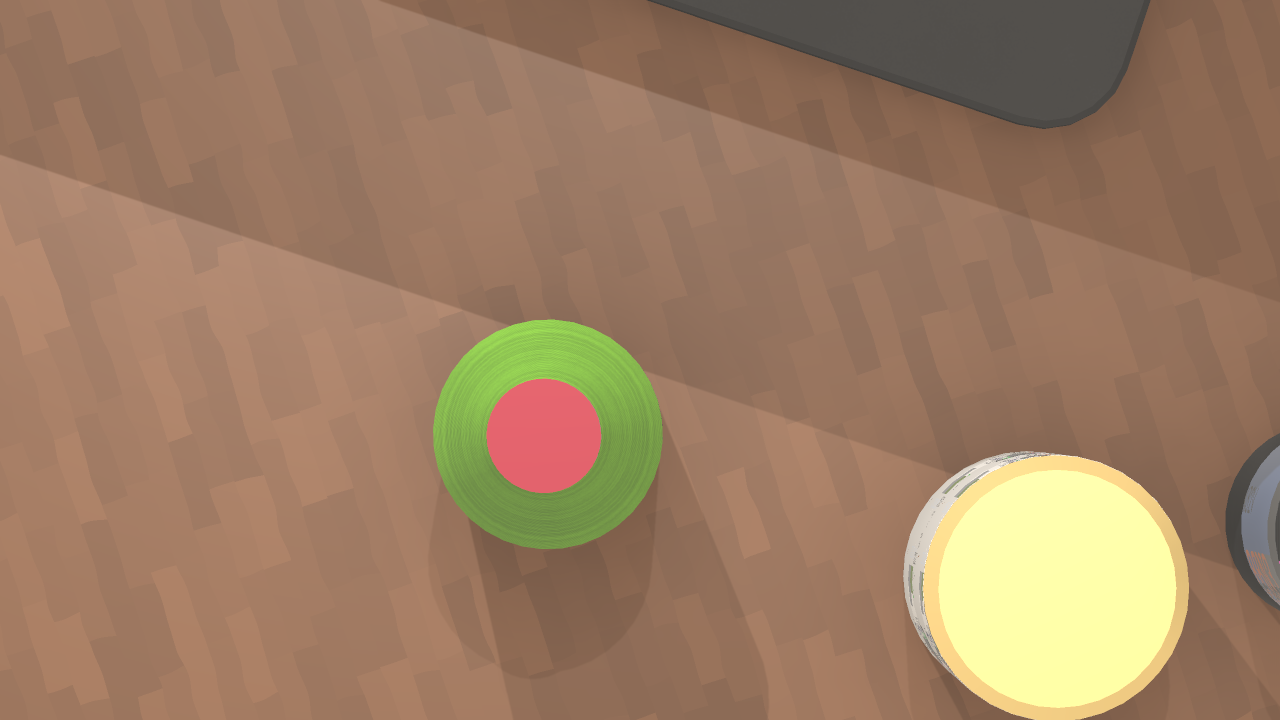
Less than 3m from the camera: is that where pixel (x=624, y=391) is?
Yes.
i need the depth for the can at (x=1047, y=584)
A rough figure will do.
1.3m.
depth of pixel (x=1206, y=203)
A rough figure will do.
1.5m.
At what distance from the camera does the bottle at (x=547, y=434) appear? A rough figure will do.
1.3m.
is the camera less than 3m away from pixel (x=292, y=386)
Yes.
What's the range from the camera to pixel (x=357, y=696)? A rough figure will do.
1.5m.
